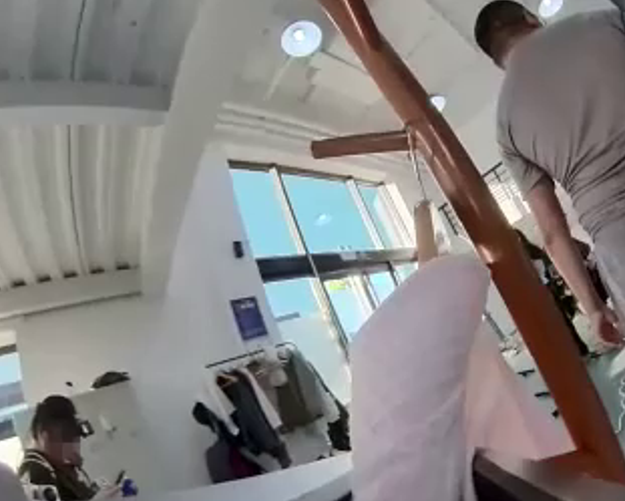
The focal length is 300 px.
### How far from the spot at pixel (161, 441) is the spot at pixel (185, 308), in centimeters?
126.1 centimeters

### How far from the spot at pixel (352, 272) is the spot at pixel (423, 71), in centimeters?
398.0 centimeters

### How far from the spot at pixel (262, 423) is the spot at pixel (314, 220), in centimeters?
316.0 centimeters

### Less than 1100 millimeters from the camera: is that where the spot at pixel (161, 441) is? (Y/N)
N

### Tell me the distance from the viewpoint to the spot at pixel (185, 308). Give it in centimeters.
318.3 centimeters

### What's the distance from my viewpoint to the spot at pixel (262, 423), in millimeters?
2549 millimeters

